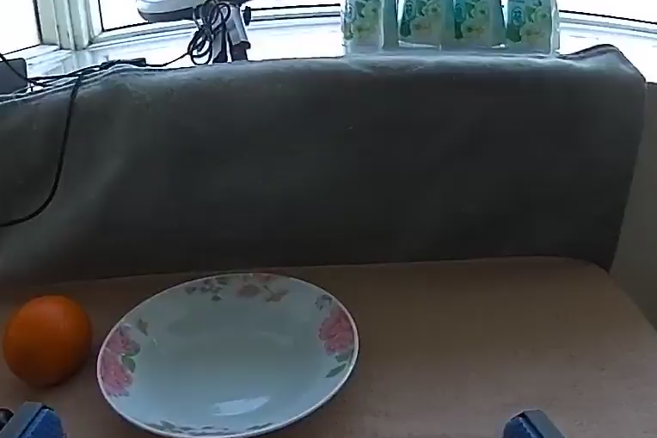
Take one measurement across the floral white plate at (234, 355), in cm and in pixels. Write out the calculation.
Physical size ≈ 17.9 cm
Edge pixels: (98, 375), (357, 338)
Size in the image = √((357 − 98)² + (375 − 338)²) = 262 px
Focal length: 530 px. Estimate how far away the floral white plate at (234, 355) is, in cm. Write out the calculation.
Depth = focal length × physical size / size in the image = 530 × 17.9 / 262 = 36.2 cm
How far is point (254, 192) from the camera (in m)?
0.430
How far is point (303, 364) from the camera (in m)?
0.362
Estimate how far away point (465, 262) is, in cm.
45.6
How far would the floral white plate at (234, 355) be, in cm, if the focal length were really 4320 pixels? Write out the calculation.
Depth = focal length × physical size / size in the image = 4320 × 17.9 / 262 = 295.1 cm
